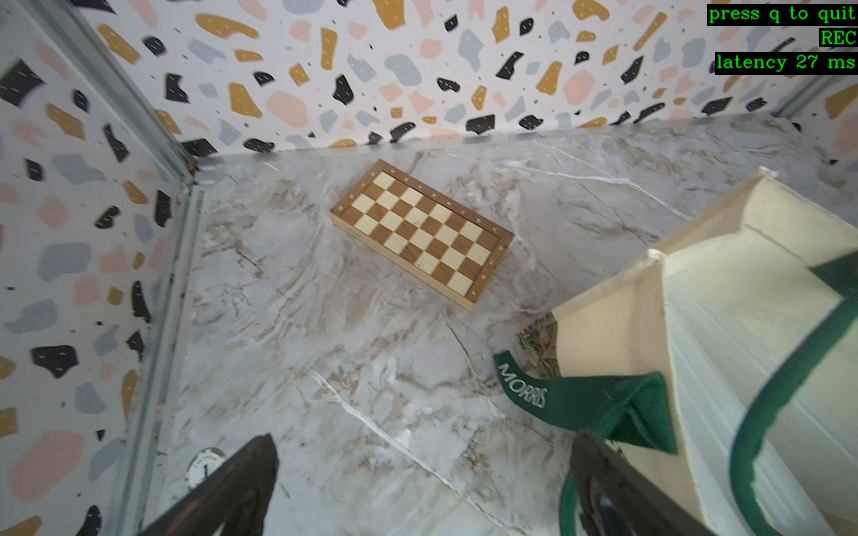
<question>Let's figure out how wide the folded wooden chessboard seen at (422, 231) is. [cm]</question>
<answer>~12.1cm</answer>
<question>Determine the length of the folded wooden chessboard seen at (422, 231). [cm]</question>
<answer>~23.3cm</answer>
